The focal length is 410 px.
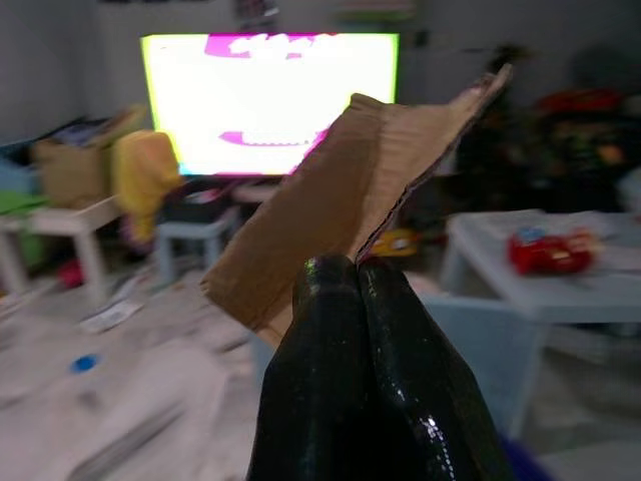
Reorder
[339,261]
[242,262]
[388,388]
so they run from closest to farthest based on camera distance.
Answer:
[388,388] < [339,261] < [242,262]

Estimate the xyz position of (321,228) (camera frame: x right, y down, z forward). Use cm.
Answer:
(0.0, -0.4, 15.0)

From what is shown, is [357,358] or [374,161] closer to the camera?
[357,358]

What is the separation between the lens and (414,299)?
0.077 metres

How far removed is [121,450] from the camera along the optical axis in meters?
0.975

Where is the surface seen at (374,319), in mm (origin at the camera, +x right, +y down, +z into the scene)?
(9, 14, 71)

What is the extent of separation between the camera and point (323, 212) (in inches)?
5.93

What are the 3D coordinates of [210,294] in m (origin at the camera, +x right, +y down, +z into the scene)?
(-0.040, 0.020, 0.149)

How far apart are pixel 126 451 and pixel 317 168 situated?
1082 millimetres

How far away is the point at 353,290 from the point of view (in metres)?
0.081

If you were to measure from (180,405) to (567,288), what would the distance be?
99.4cm

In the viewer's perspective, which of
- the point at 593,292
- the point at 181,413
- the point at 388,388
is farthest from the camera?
the point at 181,413

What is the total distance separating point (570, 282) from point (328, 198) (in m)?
0.903

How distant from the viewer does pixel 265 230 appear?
14.7 centimetres

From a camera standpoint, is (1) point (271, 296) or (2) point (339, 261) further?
(1) point (271, 296)

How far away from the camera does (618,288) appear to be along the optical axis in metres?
0.856

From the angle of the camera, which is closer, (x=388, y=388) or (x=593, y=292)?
(x=388, y=388)

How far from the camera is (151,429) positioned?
1028 mm

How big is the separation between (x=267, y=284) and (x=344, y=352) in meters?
0.087

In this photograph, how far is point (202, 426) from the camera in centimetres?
103.7

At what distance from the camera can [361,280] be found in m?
0.088

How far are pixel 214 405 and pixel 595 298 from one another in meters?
0.949
